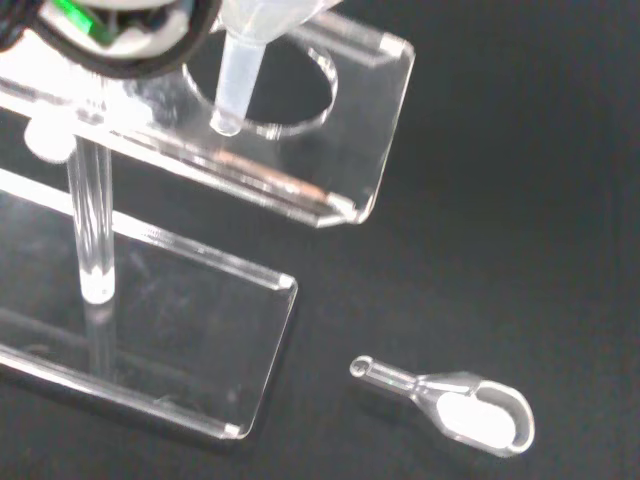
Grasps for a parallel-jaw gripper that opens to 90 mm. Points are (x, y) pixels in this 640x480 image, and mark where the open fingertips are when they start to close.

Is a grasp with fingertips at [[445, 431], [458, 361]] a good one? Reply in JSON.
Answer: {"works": true}

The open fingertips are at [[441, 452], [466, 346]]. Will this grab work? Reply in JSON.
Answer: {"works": true}

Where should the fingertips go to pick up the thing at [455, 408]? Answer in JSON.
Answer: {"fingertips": [[439, 356], [483, 458]]}

